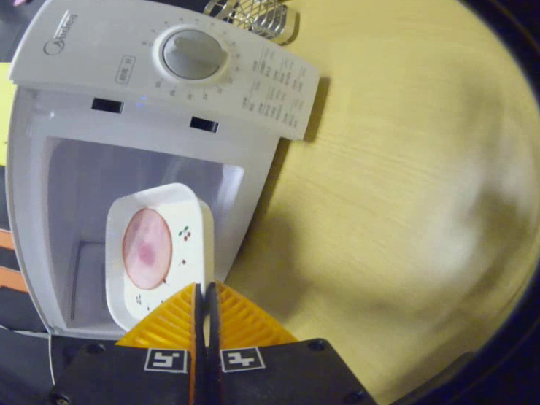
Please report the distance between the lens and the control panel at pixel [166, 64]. 107 millimeters.
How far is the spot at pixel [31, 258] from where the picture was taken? 126 millimeters.
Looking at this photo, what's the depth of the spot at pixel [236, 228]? 257 millimeters.
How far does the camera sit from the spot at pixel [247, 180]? 231 millimeters.
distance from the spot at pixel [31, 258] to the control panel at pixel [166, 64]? 226 millimeters.
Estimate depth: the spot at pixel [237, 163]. 214 millimeters.
